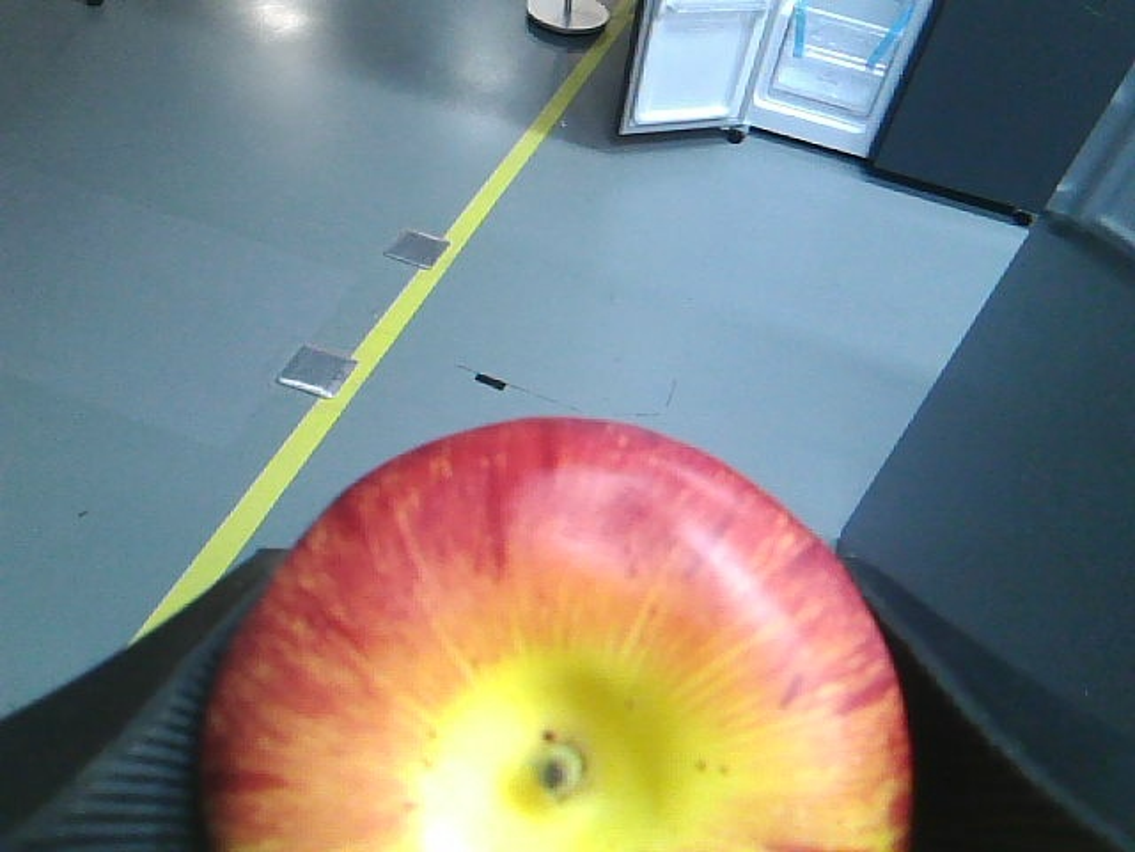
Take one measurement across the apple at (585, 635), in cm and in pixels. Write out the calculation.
Physical size ≈ 6.8 cm
Endpoints: (236, 635), (880, 635)
Size in pixels = 880 − 236 = 644 px
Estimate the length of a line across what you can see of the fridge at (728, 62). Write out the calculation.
Physical size ≈ 73.4 cm
Endpoints: (632, 53), (900, 78)
Size in pixels = √((900 − 632)² + (78 − 53)²) = 269 px
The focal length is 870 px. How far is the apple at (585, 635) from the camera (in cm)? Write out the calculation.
Depth = focal length × physical size ÷ size in pixels = 870 × 6.8 ÷ 644 = 9.2 cm
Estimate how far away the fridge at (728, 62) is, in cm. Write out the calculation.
Depth = focal length × physical size ÷ size in pixels = 870 × 73.4 ÷ 269 = 237.4 cm
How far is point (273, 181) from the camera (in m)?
2.153
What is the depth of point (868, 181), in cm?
243.9
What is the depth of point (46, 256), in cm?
187.9
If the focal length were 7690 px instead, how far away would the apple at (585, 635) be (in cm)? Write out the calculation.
Depth = focal length × physical size ÷ size in pixels = 7690 × 6.8 ÷ 644 = 81.2 cm
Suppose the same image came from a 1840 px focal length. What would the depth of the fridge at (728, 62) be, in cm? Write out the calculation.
Depth = focal length × physical size ÷ size in pixels = 1840 × 73.4 ÷ 269 = 502.1 cm
